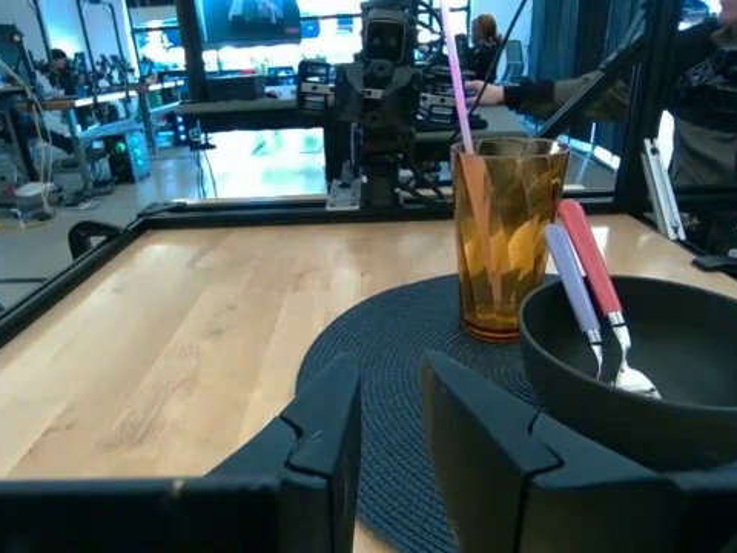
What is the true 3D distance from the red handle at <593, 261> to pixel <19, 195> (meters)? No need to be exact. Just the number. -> 4.5
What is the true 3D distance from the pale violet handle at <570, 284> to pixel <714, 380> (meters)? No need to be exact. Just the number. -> 0.1
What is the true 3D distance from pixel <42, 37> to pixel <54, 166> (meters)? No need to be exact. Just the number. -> 1.1
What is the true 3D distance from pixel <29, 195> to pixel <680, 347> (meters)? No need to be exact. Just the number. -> 4.5
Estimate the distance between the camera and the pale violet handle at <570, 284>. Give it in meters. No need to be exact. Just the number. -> 0.4
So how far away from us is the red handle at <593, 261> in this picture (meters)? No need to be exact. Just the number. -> 0.4
